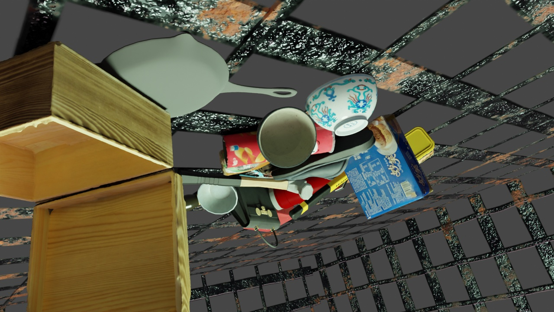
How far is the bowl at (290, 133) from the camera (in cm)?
76.9
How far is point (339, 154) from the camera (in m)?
0.89
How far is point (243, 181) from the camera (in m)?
0.96
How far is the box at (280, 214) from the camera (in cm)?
136.3
